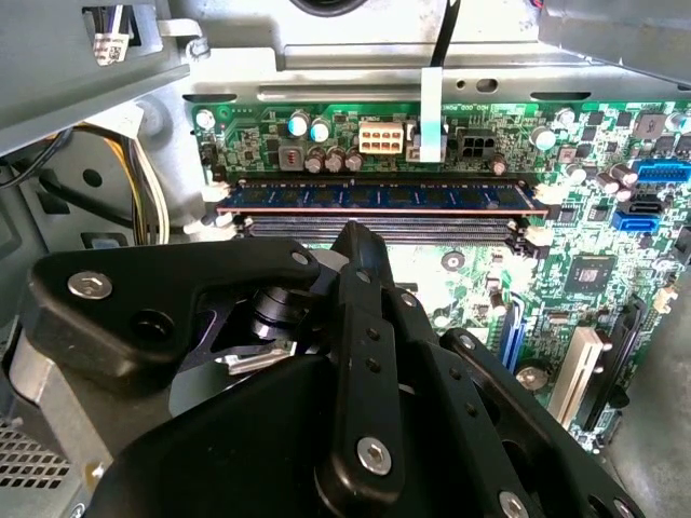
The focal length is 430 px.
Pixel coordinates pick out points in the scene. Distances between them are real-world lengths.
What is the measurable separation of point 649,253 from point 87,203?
295mm

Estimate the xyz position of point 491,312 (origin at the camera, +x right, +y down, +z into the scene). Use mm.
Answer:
(82, 30, 238)

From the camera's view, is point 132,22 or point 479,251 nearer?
point 132,22

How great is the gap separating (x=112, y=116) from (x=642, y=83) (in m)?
0.220

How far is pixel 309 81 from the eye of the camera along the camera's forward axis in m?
0.191

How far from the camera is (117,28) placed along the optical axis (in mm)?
168

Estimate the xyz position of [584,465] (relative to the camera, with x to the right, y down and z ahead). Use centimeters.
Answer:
(4.7, 4.0, 8.2)

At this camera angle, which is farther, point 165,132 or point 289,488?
point 165,132

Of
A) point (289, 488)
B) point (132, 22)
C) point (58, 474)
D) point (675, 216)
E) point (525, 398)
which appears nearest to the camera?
point (289, 488)

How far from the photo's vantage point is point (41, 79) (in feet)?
0.358

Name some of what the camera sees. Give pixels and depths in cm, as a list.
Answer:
- ram (373, 196): 18.3 cm
- motherboard (605, 243): 21.3 cm
- white latches (542, 193): 18.3 cm

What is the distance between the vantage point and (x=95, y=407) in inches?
2.51

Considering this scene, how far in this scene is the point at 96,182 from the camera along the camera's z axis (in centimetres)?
22.3

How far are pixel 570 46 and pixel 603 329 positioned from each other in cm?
16.3

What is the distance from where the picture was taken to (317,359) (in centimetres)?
8.7

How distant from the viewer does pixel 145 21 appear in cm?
17.5

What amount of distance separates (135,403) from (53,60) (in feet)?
0.328

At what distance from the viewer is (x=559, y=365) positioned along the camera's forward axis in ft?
0.847
